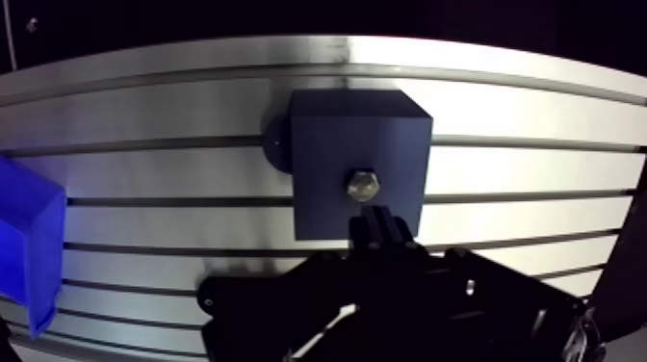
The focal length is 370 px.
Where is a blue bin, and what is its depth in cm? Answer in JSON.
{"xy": [32, 196], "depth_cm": 24.5}
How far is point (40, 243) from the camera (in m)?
0.245
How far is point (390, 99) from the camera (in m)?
0.216
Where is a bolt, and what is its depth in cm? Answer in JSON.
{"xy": [362, 188], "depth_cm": 19.3}
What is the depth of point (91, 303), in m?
0.340
